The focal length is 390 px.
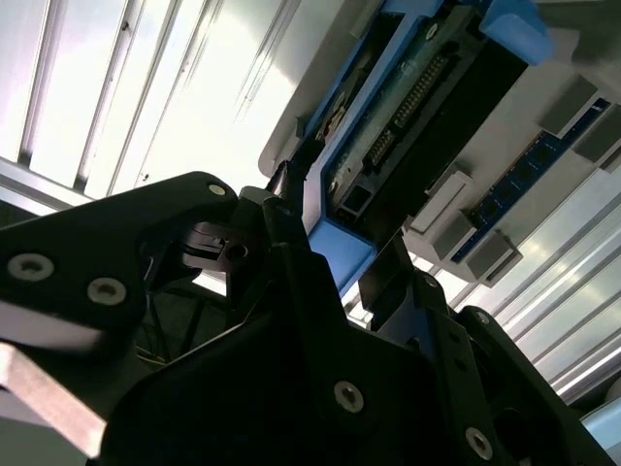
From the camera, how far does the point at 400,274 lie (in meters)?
0.123

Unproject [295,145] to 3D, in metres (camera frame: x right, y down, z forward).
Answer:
(-0.008, -0.055, 0.245)

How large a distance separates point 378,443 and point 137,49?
0.860 ft

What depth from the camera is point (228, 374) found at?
0.066m

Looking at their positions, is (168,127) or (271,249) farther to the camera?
(168,127)

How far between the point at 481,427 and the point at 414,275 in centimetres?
5.5

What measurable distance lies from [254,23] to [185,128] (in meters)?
0.083

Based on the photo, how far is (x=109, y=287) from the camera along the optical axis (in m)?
0.064

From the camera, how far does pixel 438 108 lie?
10.5 centimetres

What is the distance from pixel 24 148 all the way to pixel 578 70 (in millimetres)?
328

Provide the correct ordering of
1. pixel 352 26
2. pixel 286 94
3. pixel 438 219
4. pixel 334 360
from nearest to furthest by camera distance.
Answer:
pixel 334 360
pixel 352 26
pixel 286 94
pixel 438 219

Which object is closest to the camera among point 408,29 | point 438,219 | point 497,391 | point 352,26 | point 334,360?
point 334,360

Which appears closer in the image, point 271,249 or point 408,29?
point 271,249

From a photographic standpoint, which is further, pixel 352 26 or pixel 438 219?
pixel 438 219

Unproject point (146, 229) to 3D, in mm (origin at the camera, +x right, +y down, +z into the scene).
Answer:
(-34, 0, 80)

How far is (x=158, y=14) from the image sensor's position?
23.1 cm

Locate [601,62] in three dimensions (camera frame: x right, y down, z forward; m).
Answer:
(0.085, -0.049, 0.111)

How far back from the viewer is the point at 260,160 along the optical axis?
27.2cm

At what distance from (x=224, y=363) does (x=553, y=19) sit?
6.28 inches

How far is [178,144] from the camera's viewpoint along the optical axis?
10.72 inches

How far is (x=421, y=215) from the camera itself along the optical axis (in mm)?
282

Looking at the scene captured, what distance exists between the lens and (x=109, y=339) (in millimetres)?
59

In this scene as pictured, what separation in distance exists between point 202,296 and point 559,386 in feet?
3.779
